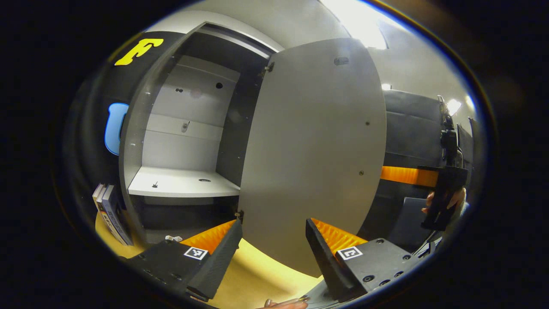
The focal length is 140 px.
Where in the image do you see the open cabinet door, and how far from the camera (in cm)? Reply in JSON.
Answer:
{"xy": [315, 146], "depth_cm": 27.2}

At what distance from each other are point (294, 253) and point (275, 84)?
551mm

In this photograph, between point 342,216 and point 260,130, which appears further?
point 260,130

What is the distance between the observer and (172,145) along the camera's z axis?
0.472m

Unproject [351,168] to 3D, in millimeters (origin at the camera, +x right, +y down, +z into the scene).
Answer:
(139, 23, 215)

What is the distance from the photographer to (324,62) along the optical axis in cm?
26.2

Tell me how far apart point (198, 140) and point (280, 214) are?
1.625 ft

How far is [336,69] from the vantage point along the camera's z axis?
239mm

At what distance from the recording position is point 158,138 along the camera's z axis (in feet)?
1.385

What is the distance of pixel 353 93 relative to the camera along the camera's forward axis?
0.709ft

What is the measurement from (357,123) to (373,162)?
8.6 cm

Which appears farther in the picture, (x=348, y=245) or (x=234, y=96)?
(x=234, y=96)

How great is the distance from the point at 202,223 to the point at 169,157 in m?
0.345

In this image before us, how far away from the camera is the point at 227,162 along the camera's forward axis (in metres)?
0.544

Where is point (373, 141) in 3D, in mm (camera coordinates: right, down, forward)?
(172, -30, 190)

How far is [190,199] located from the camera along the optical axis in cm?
55.1

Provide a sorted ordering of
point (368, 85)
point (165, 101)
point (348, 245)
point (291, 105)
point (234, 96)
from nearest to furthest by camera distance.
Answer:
1. point (348, 245)
2. point (368, 85)
3. point (291, 105)
4. point (165, 101)
5. point (234, 96)

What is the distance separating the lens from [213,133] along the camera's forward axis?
0.597 m

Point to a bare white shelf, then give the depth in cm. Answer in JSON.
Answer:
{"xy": [180, 185], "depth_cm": 33.4}
